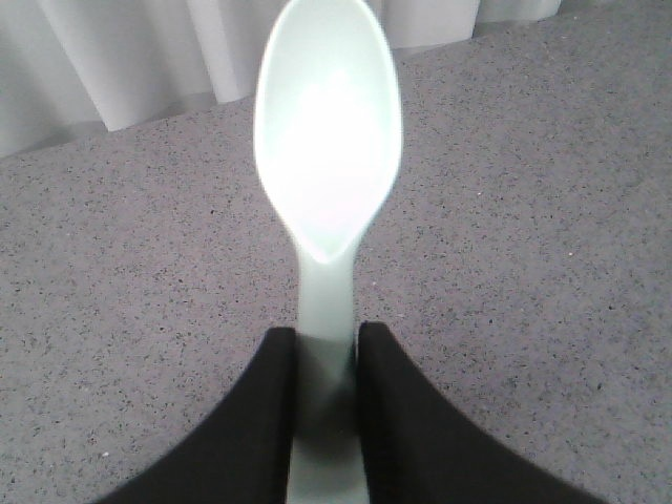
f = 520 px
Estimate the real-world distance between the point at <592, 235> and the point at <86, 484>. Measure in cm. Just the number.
46.2

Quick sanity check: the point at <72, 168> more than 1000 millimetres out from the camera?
no

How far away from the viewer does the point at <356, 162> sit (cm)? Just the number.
14.3

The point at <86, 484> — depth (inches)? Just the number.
15.2

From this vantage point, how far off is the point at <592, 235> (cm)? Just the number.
47.3

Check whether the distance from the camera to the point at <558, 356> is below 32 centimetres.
no

